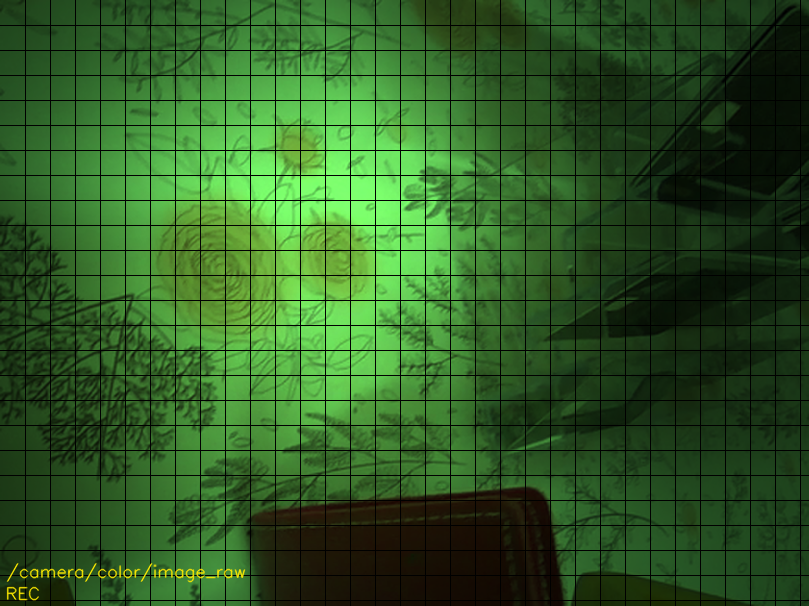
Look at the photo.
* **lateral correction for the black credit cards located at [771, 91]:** right
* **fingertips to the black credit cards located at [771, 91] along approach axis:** 119 millimeters
